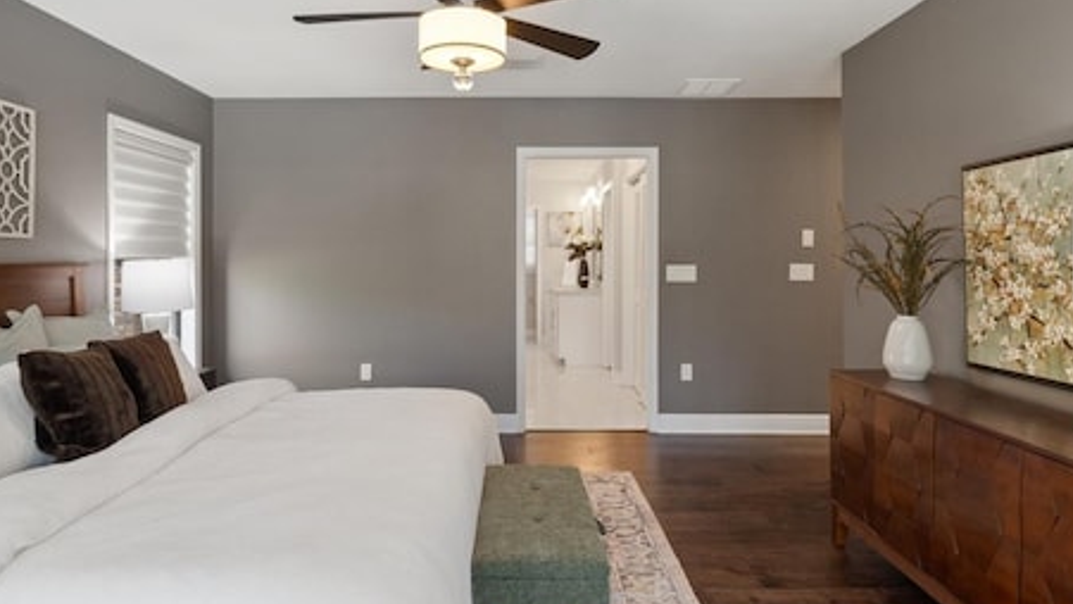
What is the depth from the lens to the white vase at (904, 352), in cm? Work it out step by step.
Edges: (906, 315), (906, 381)
Real size parallel to the image plane ~ 28.2 cm
Apparent size = 381 - 315 = 66 px
Focal length ~ 660 px
Distance from the camera = focal length * real size / apparent size = 660 * 28.2 / 66 = 282.0 cm
